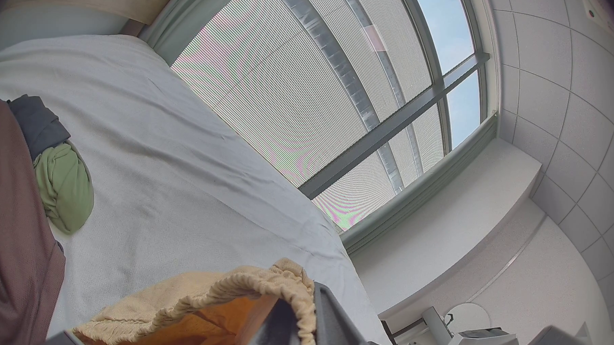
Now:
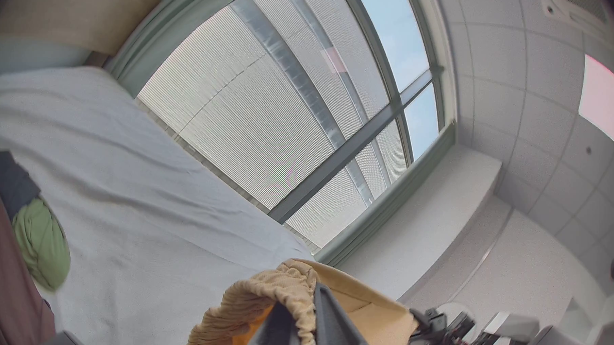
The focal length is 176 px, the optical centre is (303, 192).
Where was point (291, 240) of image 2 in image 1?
[320, 216]
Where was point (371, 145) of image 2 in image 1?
[406, 130]
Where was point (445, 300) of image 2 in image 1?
[464, 300]
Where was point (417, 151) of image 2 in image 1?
[456, 140]
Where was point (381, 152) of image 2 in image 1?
[416, 138]
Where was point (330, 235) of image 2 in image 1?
[357, 219]
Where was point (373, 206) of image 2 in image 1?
[403, 194]
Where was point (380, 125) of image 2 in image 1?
[417, 110]
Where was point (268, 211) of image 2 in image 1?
[297, 186]
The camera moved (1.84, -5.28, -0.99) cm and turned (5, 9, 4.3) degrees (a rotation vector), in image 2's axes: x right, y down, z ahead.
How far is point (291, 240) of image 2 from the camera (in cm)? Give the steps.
Same point in image 1: (320, 216)
Lens distortion: small
With the camera's turn undone = (320, 216) rotated by (-5, -9, -4.3) degrees = (295, 231)
Shift in y = 231 - 240 = -9 px, too small to triangulate
Depth ≈ 135.6 cm
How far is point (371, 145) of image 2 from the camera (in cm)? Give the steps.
Same point in image 1: (406, 130)
Lens distortion: too large to triangulate
Depth ≈ 162.9 cm
